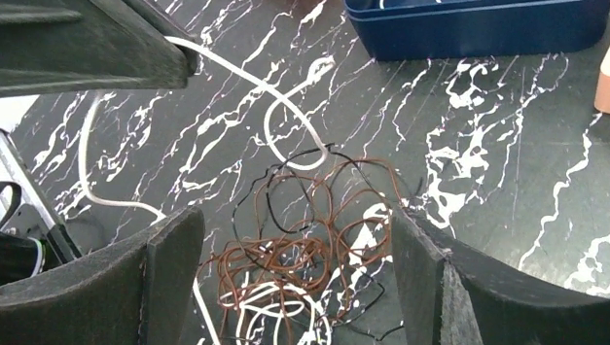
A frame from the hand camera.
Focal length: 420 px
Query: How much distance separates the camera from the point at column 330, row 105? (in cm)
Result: Around 37.6 centimeters.
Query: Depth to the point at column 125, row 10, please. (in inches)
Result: Around 5.0 inches.
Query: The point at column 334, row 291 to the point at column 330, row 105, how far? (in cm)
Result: Around 16.1 centimeters.
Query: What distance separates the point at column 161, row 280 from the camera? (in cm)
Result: Around 10.9 centimeters.
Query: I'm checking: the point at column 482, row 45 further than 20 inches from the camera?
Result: No.
